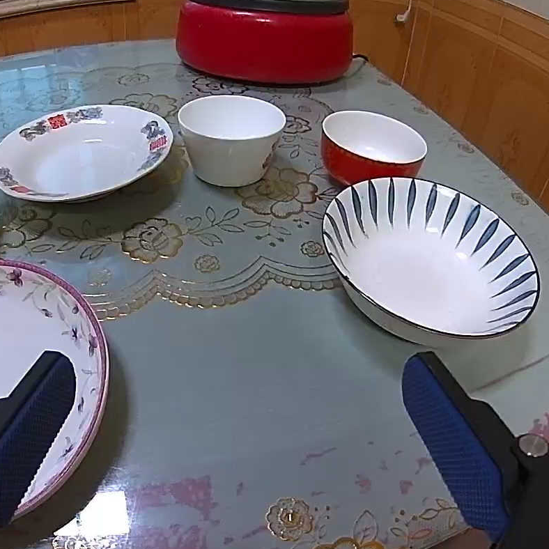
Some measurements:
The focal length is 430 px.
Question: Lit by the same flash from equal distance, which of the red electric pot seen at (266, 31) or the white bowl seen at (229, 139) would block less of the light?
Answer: The white bowl

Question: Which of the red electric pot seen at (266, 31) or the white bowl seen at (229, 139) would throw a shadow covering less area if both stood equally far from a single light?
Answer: The white bowl

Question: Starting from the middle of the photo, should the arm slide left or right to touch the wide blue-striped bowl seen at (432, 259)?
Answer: Right

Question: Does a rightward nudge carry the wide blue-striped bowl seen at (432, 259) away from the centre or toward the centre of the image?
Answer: Away from the centre

